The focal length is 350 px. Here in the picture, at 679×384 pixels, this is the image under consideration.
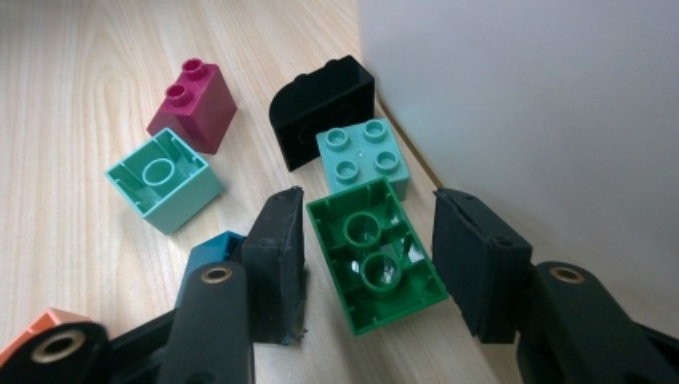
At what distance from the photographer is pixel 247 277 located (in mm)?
71

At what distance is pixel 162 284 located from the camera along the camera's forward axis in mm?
139

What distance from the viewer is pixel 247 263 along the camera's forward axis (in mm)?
71

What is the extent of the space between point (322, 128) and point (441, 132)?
0.05 metres

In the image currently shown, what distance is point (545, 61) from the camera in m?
0.07

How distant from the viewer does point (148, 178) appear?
0.465 feet

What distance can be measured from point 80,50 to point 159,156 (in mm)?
132

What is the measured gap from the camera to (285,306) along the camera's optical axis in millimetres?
74

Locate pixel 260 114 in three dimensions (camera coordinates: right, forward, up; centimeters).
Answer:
(-4.1, 18.2, 4.0)

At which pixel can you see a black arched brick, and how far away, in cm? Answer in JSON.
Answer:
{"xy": [321, 109], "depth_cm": 14.3}

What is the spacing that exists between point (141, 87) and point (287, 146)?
111mm

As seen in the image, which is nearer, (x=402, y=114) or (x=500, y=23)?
(x=500, y=23)

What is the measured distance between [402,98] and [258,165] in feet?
0.24

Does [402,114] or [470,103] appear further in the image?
[402,114]

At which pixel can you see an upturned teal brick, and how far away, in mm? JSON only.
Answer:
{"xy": [164, 181], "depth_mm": 138}

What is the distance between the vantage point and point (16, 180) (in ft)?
0.56

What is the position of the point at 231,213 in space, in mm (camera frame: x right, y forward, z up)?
(-47, 153, -10)

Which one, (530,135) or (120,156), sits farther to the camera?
(120,156)

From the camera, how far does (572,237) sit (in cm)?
7.6
